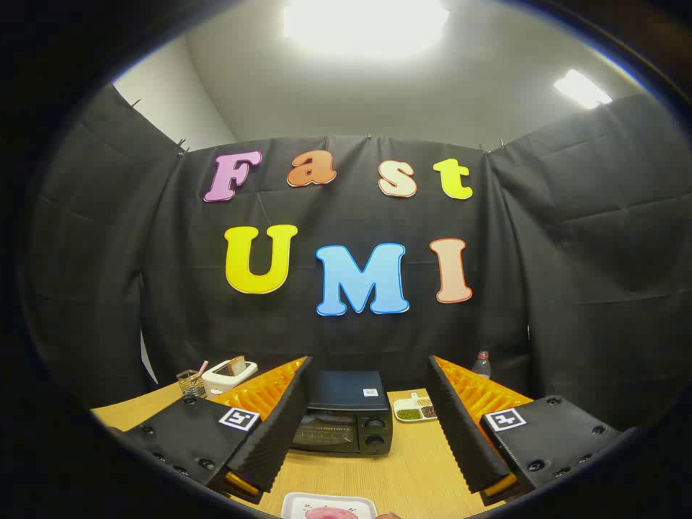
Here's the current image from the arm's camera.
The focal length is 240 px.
Pixel (238, 164) closer than pixel (292, 271)? No
Assess if pixel (393, 194) is at a larger distance from the camera than pixel (511, 334). Yes
Give me the range from the camera to pixel (190, 207). Give it in centimetres. 99.7
What's the z-distance of pixel (251, 236) from the camera? Give it in centimetres. 95.3
Estimate the distance between the camera and pixel (346, 251). Give it in centimetres. 93.7
Calculate the distance from pixel (511, 334) to pixel (393, 194). Give it in centimetres. 87.8
Straight-line distance, pixel (238, 164) to pixel (251, 236)? Give it in centimetres. 56.2
